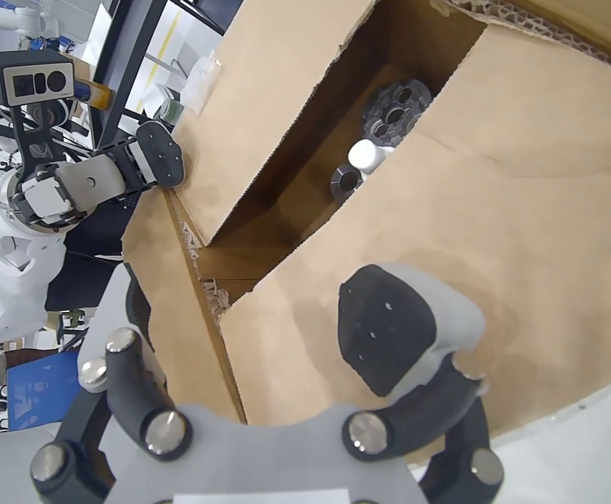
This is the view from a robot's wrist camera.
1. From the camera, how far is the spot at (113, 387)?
6.4 centimeters
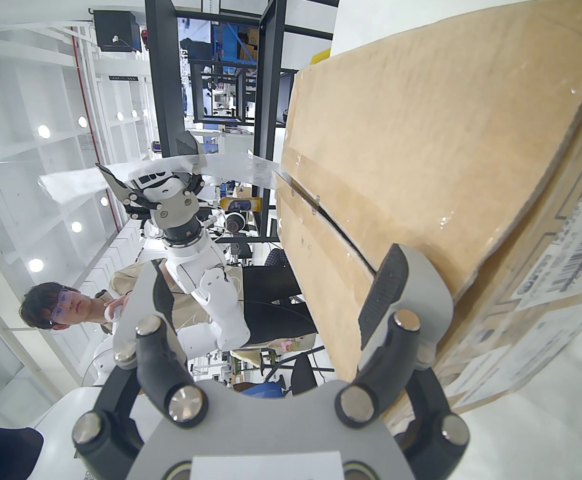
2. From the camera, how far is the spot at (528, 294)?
9.3 centimeters
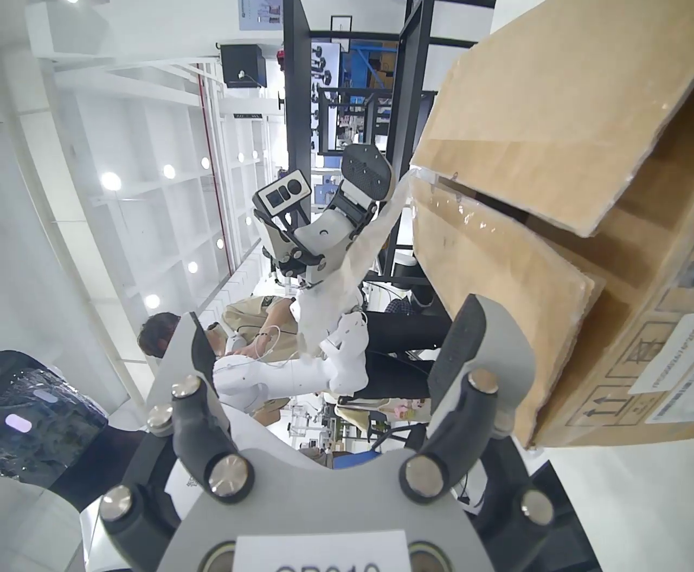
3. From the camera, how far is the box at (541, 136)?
11.8 centimeters
